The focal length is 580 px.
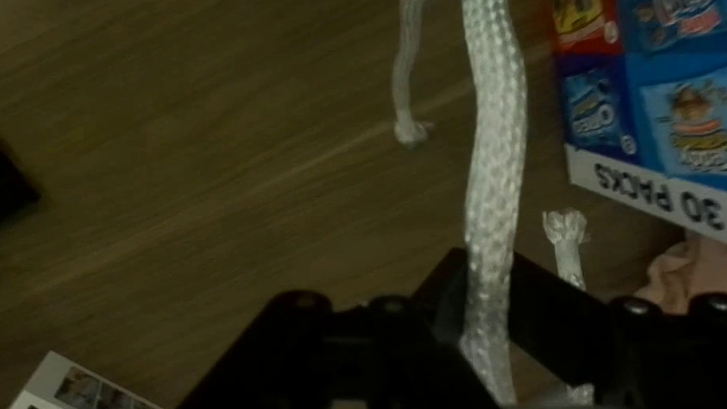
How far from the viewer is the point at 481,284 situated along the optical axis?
0.485 feet

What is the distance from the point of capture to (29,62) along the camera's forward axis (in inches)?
16.99

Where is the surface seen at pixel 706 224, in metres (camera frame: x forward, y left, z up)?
(0.359, -0.216, -0.012)

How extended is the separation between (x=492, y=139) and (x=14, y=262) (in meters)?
0.463

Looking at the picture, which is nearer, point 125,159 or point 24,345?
point 125,159

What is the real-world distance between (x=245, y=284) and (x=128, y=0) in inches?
9.71

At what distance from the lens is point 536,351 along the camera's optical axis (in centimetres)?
13.6

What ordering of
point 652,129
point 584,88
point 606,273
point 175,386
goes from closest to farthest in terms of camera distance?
point 652,129 → point 584,88 → point 175,386 → point 606,273

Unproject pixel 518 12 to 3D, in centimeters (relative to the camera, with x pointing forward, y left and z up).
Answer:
(47.4, -12.8, 15.9)

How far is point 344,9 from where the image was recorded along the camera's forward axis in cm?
45.4

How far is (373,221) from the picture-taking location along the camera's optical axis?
1.680 feet

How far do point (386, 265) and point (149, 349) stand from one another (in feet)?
0.733

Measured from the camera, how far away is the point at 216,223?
491 millimetres

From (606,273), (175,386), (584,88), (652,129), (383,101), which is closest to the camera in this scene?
(652,129)

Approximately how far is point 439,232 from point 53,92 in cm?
33.3

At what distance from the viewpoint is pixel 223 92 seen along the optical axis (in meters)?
0.457

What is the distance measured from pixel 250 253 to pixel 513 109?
387 millimetres

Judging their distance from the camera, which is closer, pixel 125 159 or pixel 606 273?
pixel 125 159

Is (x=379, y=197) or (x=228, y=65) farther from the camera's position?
(x=379, y=197)

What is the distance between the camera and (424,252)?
530 millimetres

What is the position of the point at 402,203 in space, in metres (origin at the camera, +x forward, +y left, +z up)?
(0.511, -0.035, 0.001)

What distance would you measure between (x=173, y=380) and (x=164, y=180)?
0.621ft

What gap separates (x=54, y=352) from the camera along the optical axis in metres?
0.507
